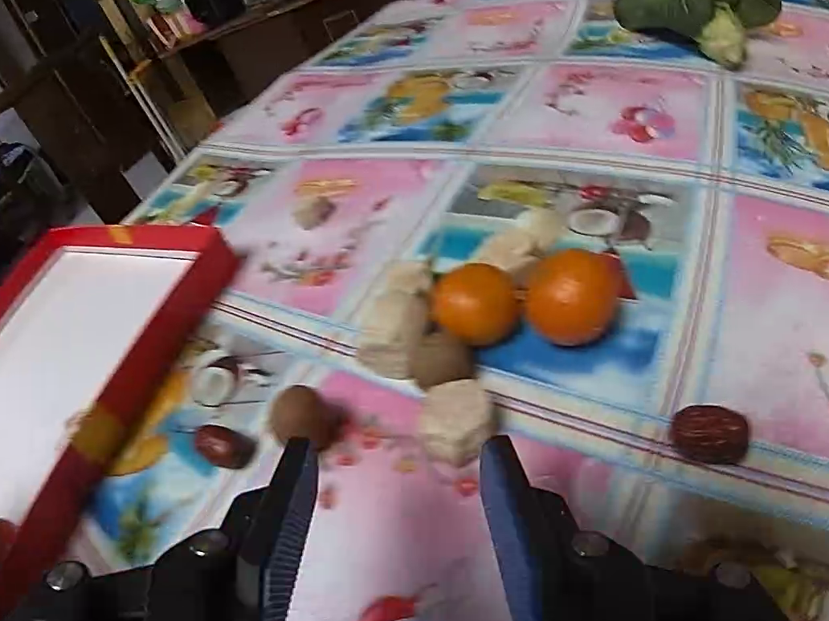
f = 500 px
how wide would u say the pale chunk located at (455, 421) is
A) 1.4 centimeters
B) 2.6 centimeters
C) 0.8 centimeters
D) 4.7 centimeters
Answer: B
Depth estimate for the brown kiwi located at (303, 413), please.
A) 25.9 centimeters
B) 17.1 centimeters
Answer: B
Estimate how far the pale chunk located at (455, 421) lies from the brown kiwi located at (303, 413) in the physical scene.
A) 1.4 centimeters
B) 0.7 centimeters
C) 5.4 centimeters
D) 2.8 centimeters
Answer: C
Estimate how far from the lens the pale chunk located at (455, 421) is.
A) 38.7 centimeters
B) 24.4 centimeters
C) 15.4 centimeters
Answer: C
